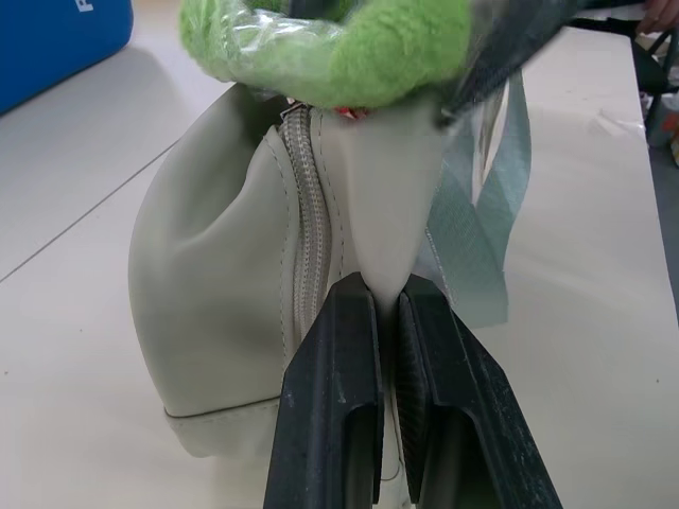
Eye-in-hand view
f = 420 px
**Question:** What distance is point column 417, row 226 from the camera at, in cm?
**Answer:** approximately 8.3 cm

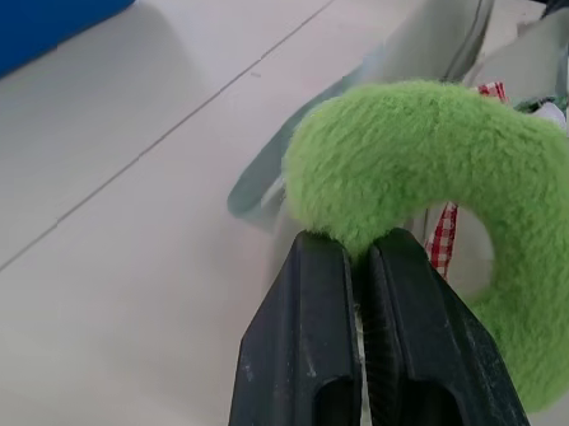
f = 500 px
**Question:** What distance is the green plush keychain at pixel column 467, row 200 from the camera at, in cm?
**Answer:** approximately 8.6 cm

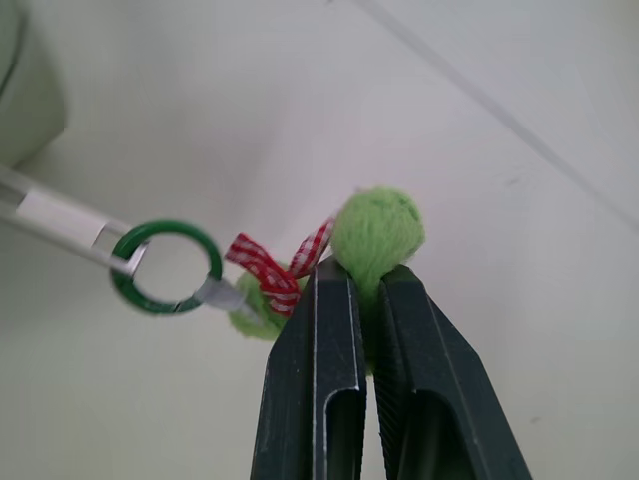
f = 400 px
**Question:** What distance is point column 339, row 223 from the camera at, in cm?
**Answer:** approximately 8.7 cm

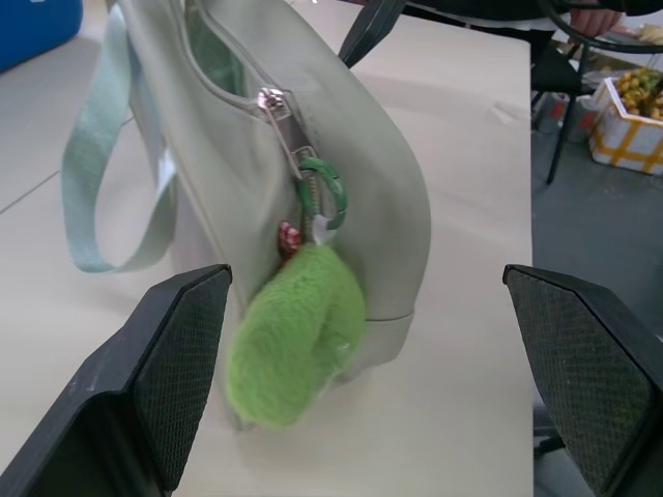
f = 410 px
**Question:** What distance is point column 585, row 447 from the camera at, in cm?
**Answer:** approximately 7.0 cm

